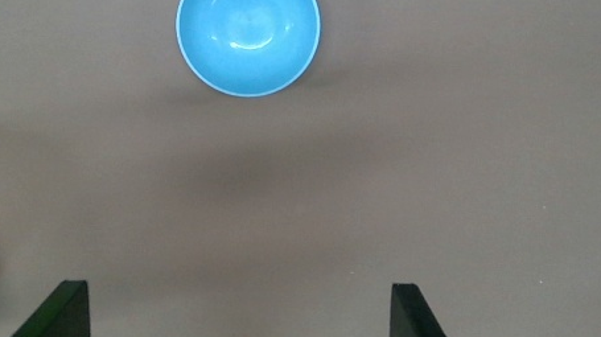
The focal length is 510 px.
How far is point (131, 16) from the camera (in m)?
0.528
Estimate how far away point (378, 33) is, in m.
0.537
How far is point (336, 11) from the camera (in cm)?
53.0
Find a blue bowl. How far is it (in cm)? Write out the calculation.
Pixel: (246, 25)
Opposite edges: (176, 25), (321, 25)
Span in the image = 321 − 176 = 145 px
Physical span ≈ 13.6 cm
Distance from the camera = focal length × physical span / span in the image = 510 × 13.6 / 145 = 47.8 cm
